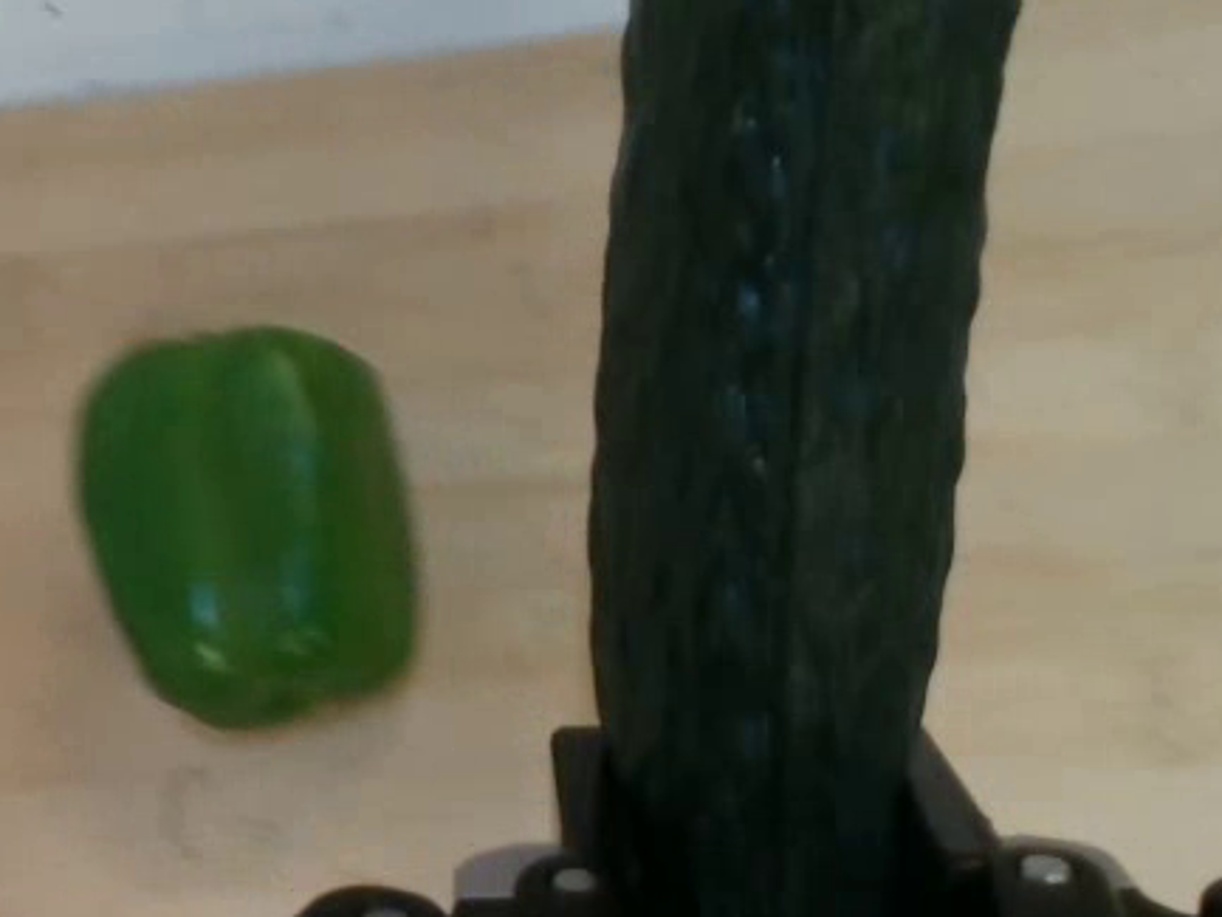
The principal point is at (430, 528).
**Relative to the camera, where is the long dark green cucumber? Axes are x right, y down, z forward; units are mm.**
(30, -13, 140)

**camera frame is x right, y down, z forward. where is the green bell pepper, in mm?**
(-39, 0, 363)

